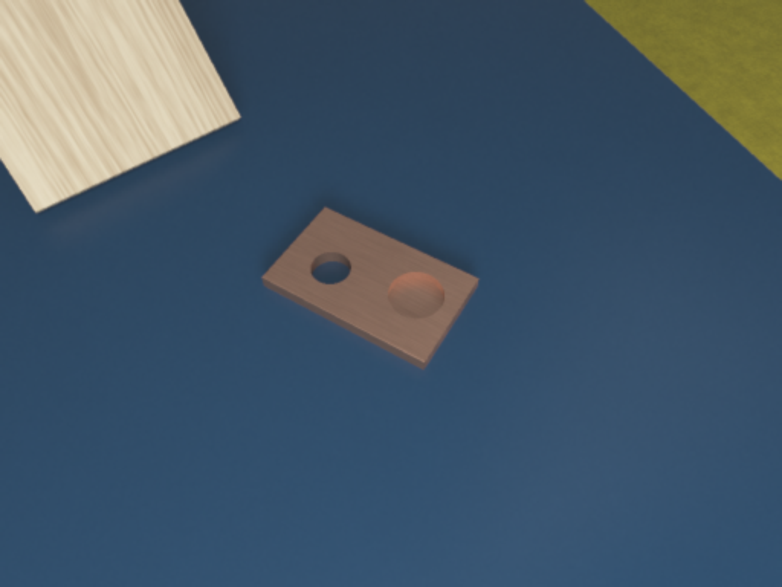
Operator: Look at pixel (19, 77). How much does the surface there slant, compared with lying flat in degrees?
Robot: Approximately 44 degrees.
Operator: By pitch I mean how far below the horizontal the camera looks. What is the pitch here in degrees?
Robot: Approximately 55 degrees.
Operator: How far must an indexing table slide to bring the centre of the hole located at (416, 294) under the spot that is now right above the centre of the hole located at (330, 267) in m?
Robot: Approximately 0.063 metres.
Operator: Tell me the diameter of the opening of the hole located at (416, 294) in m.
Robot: Approximately 0.038 metres.
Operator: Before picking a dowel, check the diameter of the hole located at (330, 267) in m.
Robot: Approximately 0.028 metres.
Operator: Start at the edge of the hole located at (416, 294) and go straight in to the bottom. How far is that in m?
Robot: Approximately 0.007 metres.
